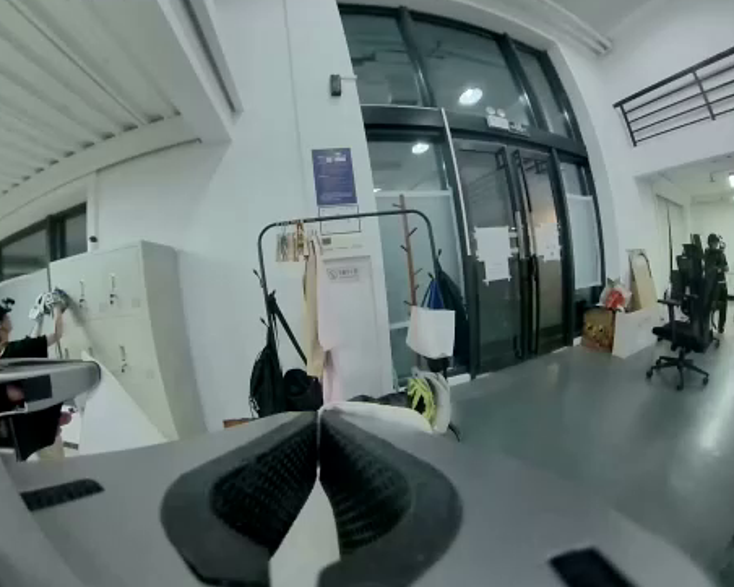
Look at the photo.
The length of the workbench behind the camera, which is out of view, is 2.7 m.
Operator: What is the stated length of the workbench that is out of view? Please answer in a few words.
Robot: 2.7 m.
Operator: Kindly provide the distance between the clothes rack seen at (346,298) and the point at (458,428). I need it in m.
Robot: That's roughly 1.36 meters.
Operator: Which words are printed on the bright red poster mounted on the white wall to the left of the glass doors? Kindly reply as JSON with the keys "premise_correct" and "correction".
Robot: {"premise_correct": false, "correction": "The poster on the wall is dark blue or purple rather than bright red, and its words are not legible."}
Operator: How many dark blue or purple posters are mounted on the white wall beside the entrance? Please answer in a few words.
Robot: One poster.
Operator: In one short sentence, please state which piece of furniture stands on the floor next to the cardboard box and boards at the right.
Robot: A black office chair stands next to them.
